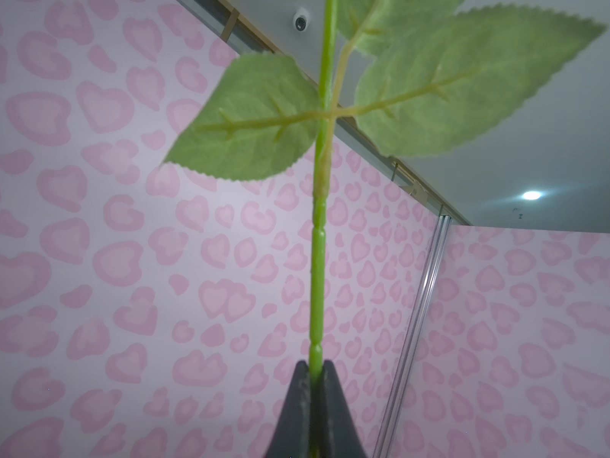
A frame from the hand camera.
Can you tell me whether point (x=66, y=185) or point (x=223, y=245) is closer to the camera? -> point (x=66, y=185)
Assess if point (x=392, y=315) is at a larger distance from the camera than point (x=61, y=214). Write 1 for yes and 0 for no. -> 1
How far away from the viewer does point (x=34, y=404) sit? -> 388 millimeters
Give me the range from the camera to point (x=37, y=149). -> 381 millimeters
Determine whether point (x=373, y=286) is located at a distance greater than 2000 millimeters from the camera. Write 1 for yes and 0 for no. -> 0
